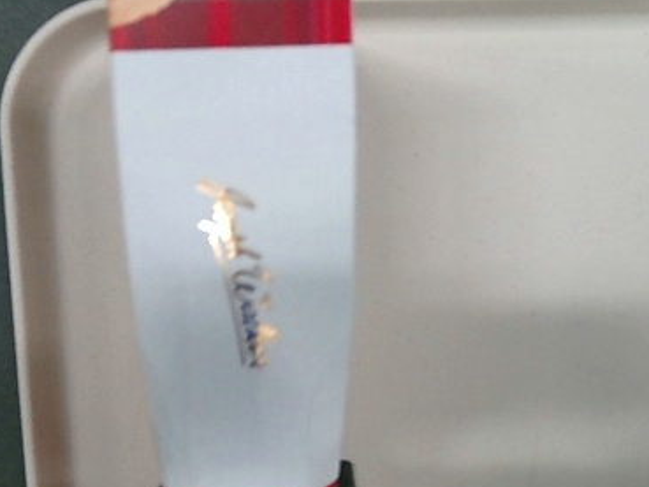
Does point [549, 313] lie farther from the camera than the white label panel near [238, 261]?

yes

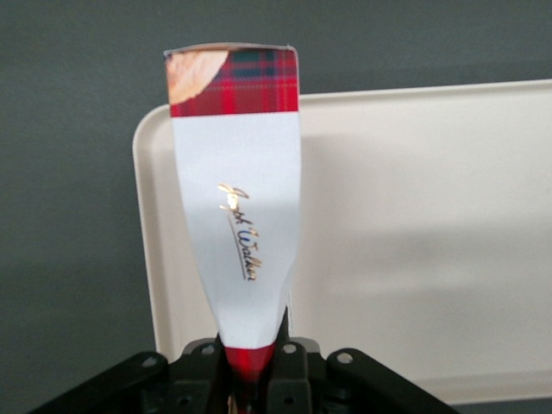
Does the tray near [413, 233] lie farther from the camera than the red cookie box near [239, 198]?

yes

